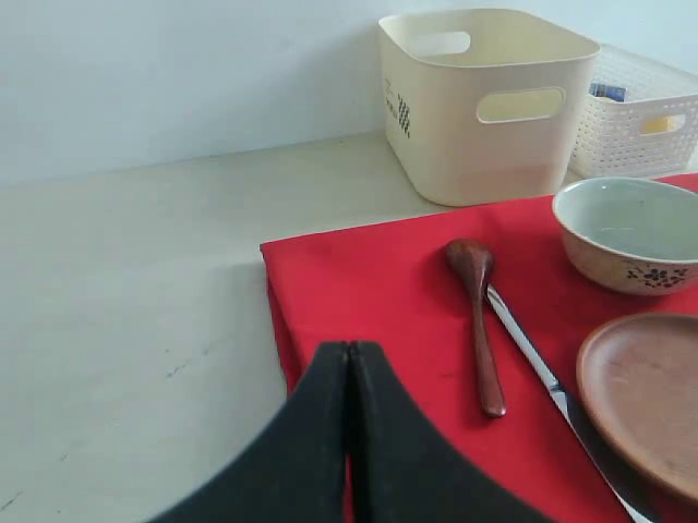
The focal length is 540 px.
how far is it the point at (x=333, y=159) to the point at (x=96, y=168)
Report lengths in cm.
27.8
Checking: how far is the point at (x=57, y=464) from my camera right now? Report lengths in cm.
31.6
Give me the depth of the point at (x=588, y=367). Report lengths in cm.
33.9
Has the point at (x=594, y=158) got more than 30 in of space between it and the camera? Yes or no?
No
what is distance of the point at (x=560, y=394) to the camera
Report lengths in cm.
33.5
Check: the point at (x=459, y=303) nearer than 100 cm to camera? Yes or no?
Yes
